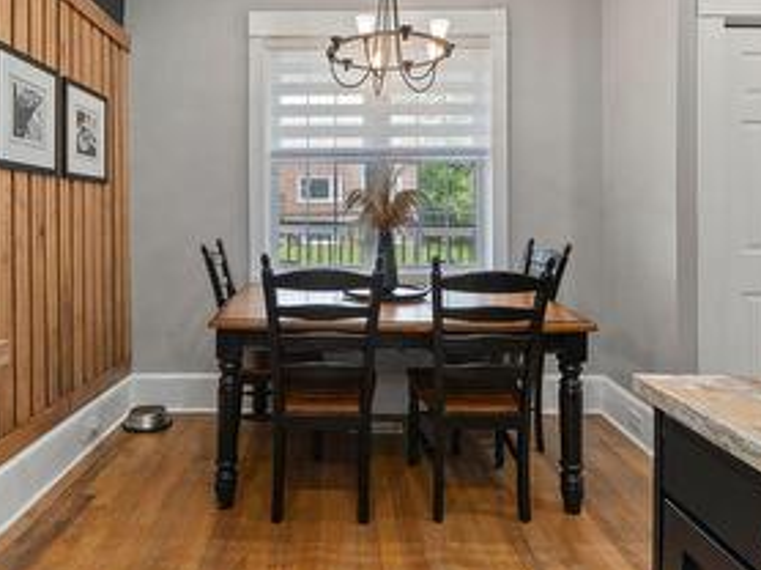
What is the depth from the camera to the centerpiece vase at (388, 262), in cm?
323.8
